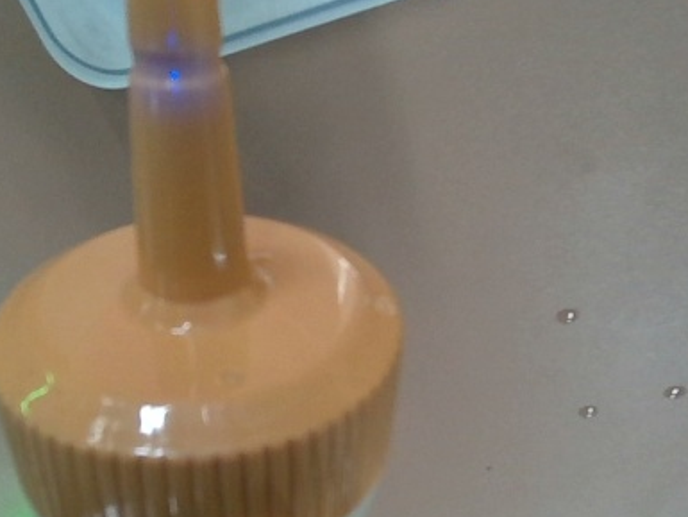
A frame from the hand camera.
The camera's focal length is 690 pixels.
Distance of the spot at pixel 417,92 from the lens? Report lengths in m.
Looking through the camera, the spot at pixel 417,92 is about 0.259 meters away.
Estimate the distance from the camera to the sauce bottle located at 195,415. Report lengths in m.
The picture puts the sauce bottle located at 195,415 at a depth of 0.067 meters.
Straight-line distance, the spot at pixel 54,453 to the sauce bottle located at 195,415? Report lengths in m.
A string stretched from the spot at pixel 54,453 to the sauce bottle located at 195,415 would measure 0.015 meters.
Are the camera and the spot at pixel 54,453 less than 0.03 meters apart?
no
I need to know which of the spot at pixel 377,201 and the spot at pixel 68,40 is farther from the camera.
Between the spot at pixel 377,201 and the spot at pixel 68,40, the greater distance from the camera belongs to the spot at pixel 377,201.
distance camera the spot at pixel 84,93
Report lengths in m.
From where the picture was taken, the spot at pixel 84,93 is about 0.261 meters away.
